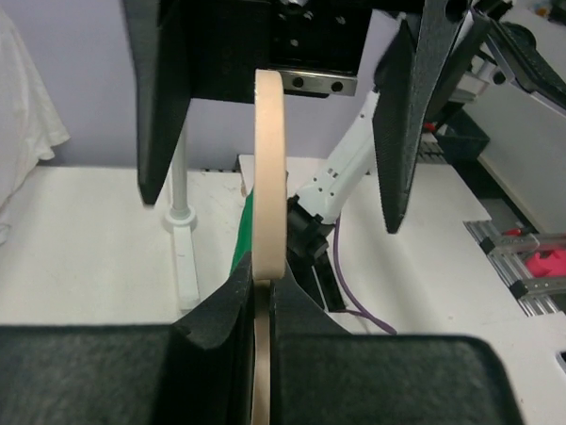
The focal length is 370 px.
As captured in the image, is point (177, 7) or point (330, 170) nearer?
point (177, 7)

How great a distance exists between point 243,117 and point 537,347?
718 mm

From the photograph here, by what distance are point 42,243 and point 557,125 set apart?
2.79 meters

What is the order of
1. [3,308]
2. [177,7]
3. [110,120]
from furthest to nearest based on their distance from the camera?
[110,120] > [3,308] > [177,7]

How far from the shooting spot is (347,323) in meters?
0.60

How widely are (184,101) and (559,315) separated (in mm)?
882

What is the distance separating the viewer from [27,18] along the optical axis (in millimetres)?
553

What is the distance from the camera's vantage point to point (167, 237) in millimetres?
640

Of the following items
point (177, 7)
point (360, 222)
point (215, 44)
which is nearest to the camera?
point (177, 7)

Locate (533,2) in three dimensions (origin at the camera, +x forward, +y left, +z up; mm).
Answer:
(2350, -1608, 1349)

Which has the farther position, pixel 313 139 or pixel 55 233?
pixel 313 139

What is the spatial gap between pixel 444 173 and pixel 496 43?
416 millimetres

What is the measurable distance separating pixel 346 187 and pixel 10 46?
1.758 ft

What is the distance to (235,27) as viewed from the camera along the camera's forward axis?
16.2cm

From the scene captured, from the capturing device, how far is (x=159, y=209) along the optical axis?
678mm

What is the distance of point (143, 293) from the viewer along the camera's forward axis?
55.7cm

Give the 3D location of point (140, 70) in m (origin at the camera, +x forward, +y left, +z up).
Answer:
(0.126, 0.049, 0.049)

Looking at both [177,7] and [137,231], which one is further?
[137,231]

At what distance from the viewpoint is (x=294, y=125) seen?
2.629 ft

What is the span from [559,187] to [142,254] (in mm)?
2618

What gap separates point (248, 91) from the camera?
184 mm

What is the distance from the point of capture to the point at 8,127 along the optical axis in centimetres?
54.9

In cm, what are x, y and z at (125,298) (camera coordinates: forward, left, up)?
(54.6, 23.6, -12.8)
